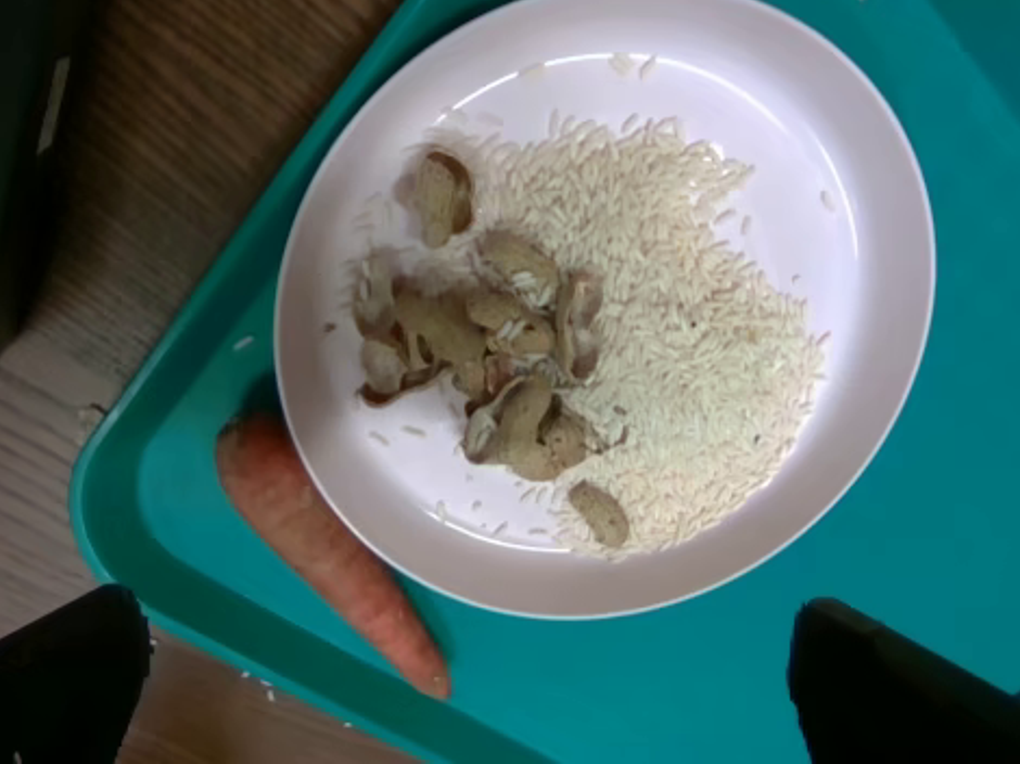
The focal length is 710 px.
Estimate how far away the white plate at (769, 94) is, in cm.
19.8
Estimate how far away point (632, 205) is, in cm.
19.4
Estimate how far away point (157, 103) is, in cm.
18.4
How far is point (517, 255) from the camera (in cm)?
19.3
